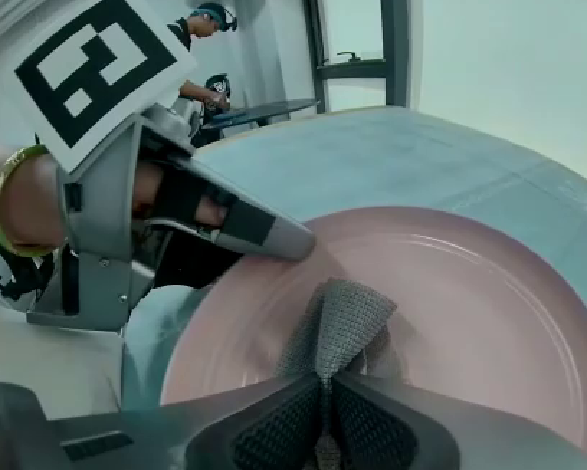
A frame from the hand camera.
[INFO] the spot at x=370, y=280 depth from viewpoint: 156 mm.
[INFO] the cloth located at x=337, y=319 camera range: 106 mm.
